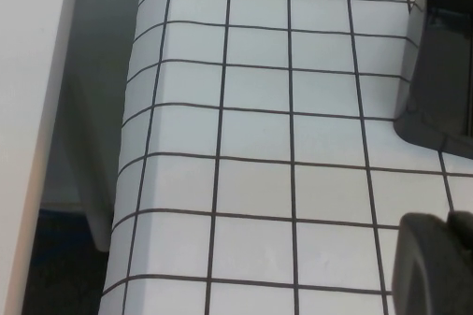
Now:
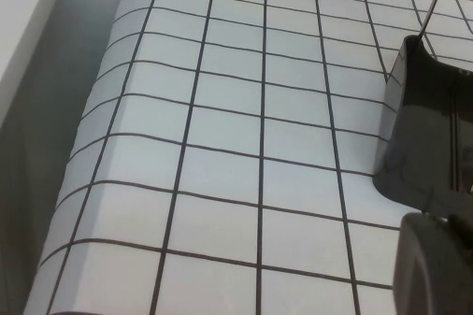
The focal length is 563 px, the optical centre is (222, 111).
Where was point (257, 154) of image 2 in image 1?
[287, 110]
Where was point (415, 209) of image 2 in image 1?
[431, 151]
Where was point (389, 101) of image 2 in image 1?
[412, 35]
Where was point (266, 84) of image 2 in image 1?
[292, 31]
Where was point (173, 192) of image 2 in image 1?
[216, 157]
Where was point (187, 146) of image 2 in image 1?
[224, 109]
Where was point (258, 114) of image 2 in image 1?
[286, 67]
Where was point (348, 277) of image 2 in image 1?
[370, 222]
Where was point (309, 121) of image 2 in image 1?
[334, 67]
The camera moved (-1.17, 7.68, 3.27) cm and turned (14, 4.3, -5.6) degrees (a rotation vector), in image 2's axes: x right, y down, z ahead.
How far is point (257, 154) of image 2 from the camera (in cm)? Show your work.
Match in image 1: (287, 110)
Lens distortion: small
With the camera's turn undone = (287, 110) rotated by (-14, -4.3, 5.6) degrees = (239, 254)
Shift in y = 254 - 154 = 100 px
Pixels from centre = 254 - 111 = 143 px
Depth = (focal length × move down - pixels from centre × move ahead) / shift = (563 × 7.68 - 143 × 3.27) / 100 = (4323.84 - 467.61) / 100 = 3856.23 / 100 = 38.6 cm
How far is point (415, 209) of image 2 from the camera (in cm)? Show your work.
Match in image 1: (431, 151)
Lens distortion: small
With the camera's turn undone = (431, 151) rotated by (-14, -4.3, 5.6) degrees = (382, 311)
Shift in y = 311 - 209 = 102 px
Pixels from centre = 311 - 111 = 200 px
Depth = (focal length × move down - pixels from centre × move ahead) / shift = (563 × 7.68 - 200 × 3.27) / 102 = (4323.84 - 654) / 102 = 3669.84 / 102 = 36.0 cm
